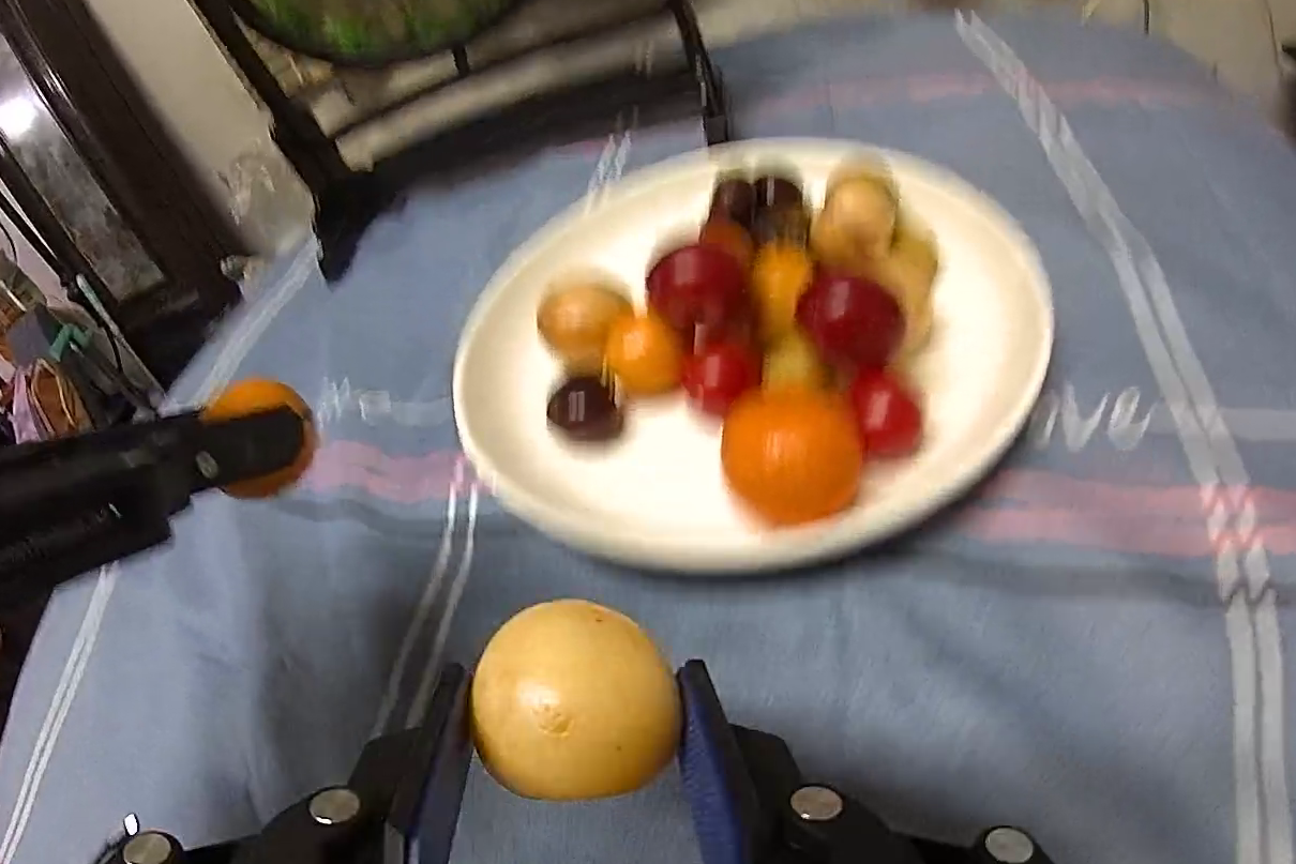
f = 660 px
Operator: For someone behind the camera facing the same way, is the blue cloth located at column 1089, row 648 on their left-hand side?
Robot: No.
Operator: Suppose the image is mirrored across its horizontal midline. Is the blue cloth located at column 1089, row 648 then left or right of centre?
Robot: Right.
